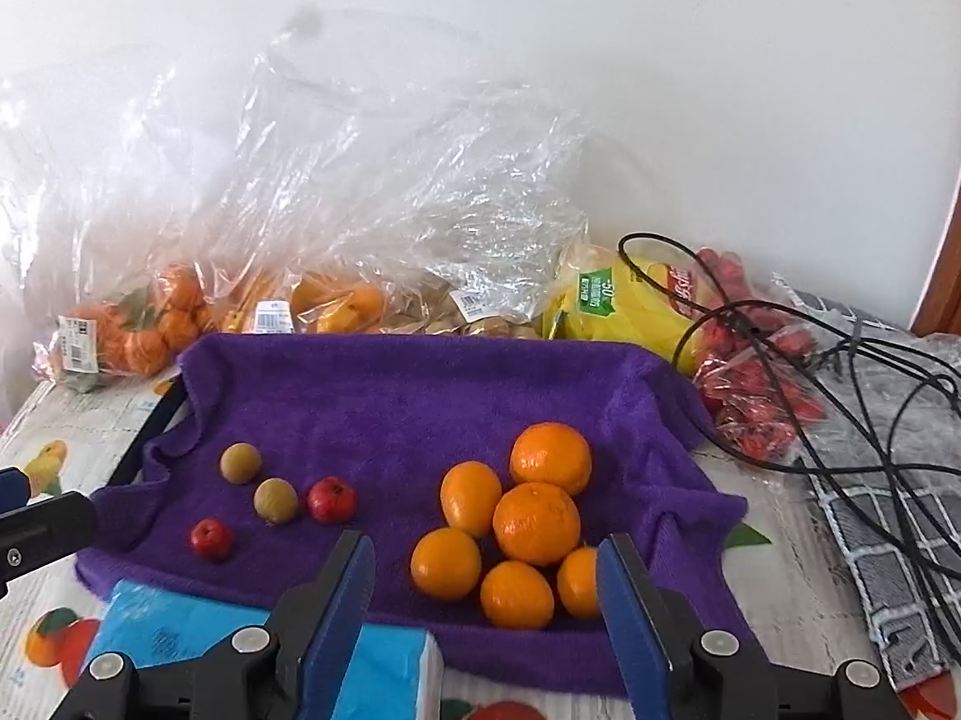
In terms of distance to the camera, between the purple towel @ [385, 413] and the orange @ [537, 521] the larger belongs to the purple towel.
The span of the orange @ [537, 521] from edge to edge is 40 mm.
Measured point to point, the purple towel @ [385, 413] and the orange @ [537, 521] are 147 mm apart.
